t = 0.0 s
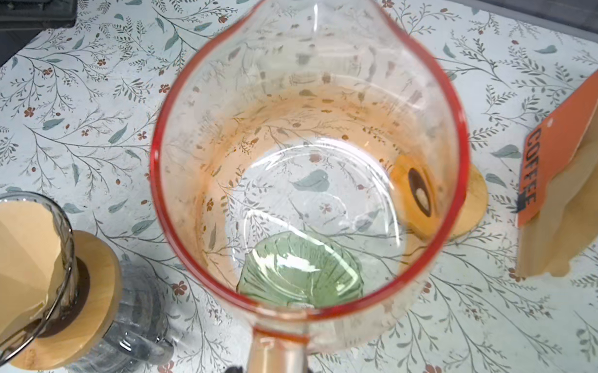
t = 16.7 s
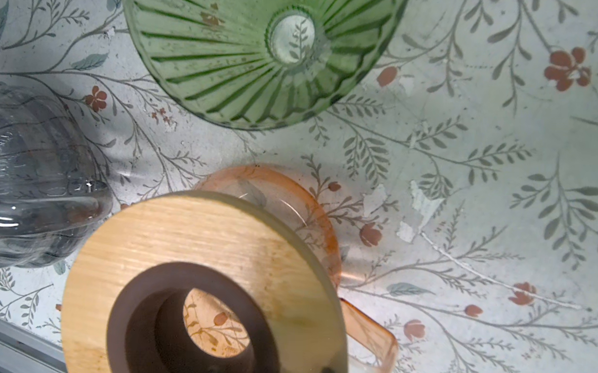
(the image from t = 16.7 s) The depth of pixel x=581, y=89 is 16.6cm.
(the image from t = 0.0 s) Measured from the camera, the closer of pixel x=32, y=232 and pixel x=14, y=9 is pixel x=14, y=9.
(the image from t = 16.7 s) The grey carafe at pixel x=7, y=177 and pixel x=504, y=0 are 25.6cm apart.
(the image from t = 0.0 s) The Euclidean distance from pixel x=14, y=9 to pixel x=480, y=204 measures 39.2cm.
